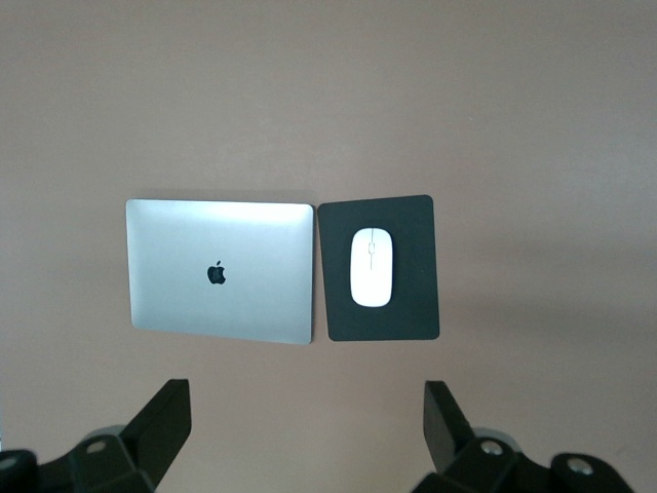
Q: For a product photo, which of the silver laptop or the white mouse would fit in the smaller light tent?
A: The white mouse
Q: To carry something from the silver laptop over to the white mouse, which direction in the camera image does the arm travel, right or left?
A: Right
Q: If this shot were displayed unmirrored, unlike a selfie preview, is the silver laptop on the right or left of the white mouse?
A: Left
Q: If the left arm grips the white mouse across its width and the right arm grips the silver laptop the same way, which arm's gripper is open wider, right arm or left arm?
A: Right arm
